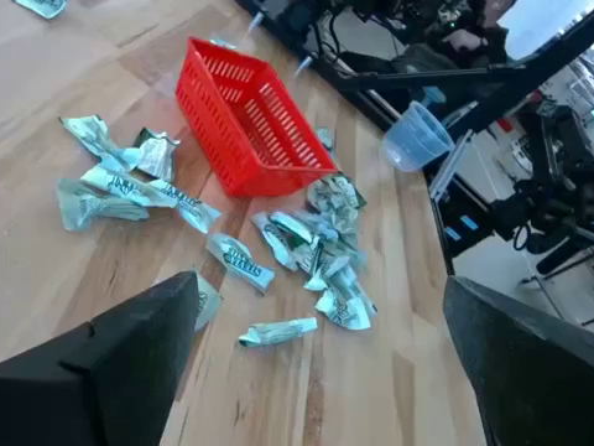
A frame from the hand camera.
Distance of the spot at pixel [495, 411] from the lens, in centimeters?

It's about 8.8 centimeters away.

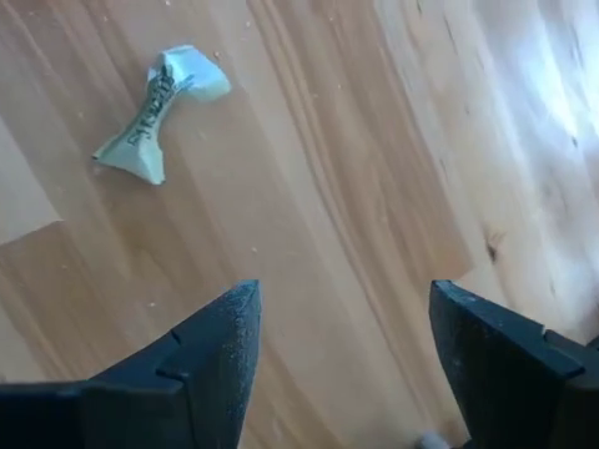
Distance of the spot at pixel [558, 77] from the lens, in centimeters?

It's about 23.4 centimeters away.

